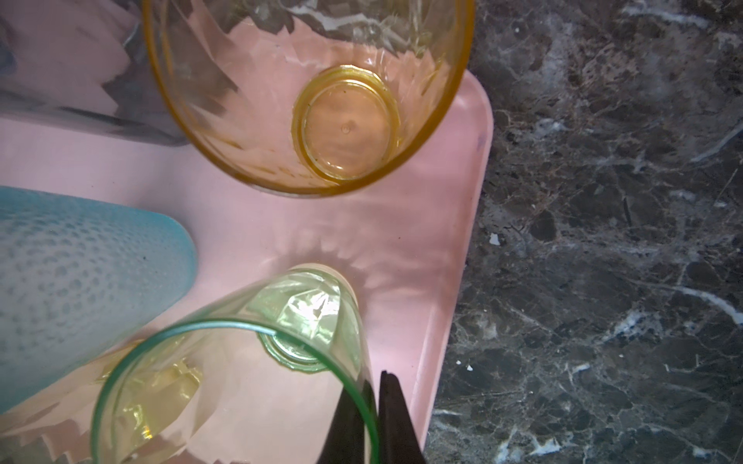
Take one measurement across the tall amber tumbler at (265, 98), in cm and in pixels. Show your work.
True span ≈ 7.3 cm
Edges: (165, 98), (453, 98)
Apparent span = 453 - 165 = 288 px
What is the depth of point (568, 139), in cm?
15.4
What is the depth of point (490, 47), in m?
0.152
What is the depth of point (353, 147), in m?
0.155
